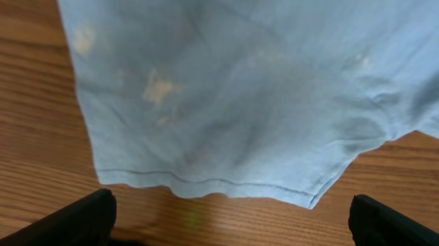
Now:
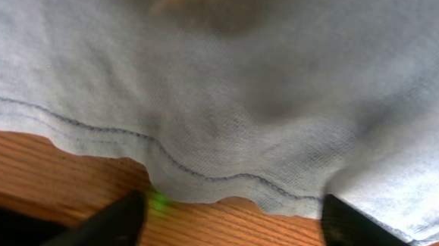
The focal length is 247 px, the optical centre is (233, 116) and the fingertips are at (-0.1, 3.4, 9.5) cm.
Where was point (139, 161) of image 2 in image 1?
[166, 185]
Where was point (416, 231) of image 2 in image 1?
[311, 190]
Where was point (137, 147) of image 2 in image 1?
[164, 178]
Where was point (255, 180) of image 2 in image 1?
[218, 181]
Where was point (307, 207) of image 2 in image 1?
[249, 189]
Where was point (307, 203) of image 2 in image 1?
[248, 187]
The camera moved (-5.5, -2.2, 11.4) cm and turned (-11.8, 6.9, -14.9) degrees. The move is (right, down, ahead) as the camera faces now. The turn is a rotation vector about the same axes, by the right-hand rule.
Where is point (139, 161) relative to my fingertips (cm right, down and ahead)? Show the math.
Same point in image 1: (166, 185)
Lens distortion: small
With the camera's turn undone = (166, 185) rotated by (11.8, -6.9, 14.9) degrees = (126, 111)
Shift in y = 111 - 161 = -50 px
Pixels from centre = 111 - 116 = -5 px
Depth = (focal length * move down - pixels from centre * move ahead) / shift = (247 * (-2.2) - (-5) * 11.4) / (-50) = (-543.4 - (-57)) / (-50) = -486.4 / (-50) = 9.7 cm
Right of the camera = (x - centre x) * depth / focal length = (139 - 233) * 9.7 / 247 = -3.7 cm
Down from the camera = (y - centre y) * depth / focal length = (161 - 116) * 9.7 / 247 = 1.8 cm
Offset = (right, down, depth) - fingertips = (-3.7, 1.8, 9.7) - (-0.1, 3.4, 9.5) = (-3.6, -1.6, 0.2) cm
Would the fingertips close on that exact spot? maybe
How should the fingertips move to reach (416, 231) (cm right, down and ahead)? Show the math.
Same point in image 1: (311, 190)
Lens distortion: small
With the camera's turn undone = (311, 190) rotated by (11.8, -6.9, 14.9) degrees = (263, 149)
Shift in x = 263 - 416 = -153 px
Pixels from centre = 263 - 233 = 30 px
Depth = (focal length * move right - pixels from centre * move ahead) / shift = (247 * (-5.5) - 30 * 11.4) / (-153) = (-1358.5 - 342) / (-153) = -1700.5 / (-153) = 11.1 cm
Right of the camera ~ 8.3 cm
Down from the camera ~ 5.3 cm
Offset = (right, down, depth) - fingertips = (8.3, 5.3, 11.1) - (-0.1, 3.4, 9.5) = (8.4, 1.9, 1.6) cm
Would the fingertips close on that exact spot? no
